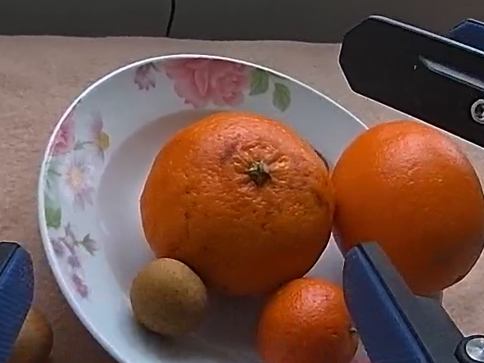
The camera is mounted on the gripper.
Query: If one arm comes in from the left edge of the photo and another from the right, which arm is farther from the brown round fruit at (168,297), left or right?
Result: right
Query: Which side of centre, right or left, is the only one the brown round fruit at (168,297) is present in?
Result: left
